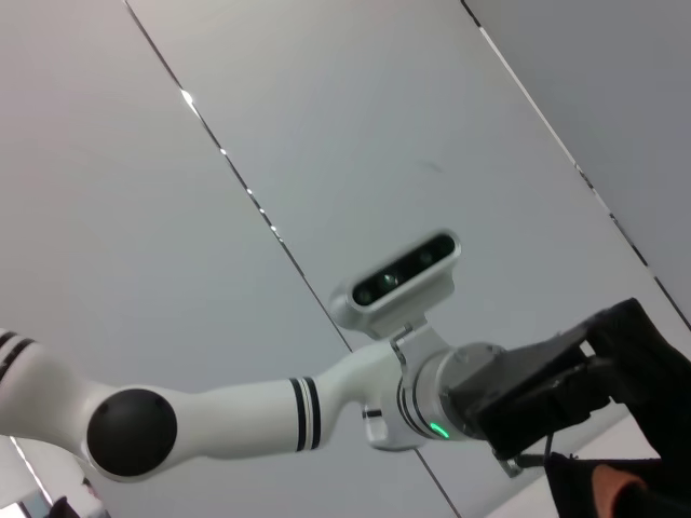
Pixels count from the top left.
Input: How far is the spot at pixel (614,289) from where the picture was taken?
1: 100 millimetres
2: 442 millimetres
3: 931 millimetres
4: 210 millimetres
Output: 3: 931 millimetres
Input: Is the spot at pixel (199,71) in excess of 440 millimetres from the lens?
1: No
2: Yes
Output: 2: Yes
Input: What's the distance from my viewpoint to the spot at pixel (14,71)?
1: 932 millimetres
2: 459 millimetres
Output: 1: 932 millimetres
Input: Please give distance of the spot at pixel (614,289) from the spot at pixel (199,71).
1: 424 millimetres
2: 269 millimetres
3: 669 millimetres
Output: 3: 669 millimetres
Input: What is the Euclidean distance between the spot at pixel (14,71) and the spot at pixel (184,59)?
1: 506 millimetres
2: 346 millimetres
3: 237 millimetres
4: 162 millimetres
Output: 3: 237 millimetres
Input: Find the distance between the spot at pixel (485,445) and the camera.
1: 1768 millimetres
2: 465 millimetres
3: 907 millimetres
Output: 3: 907 millimetres
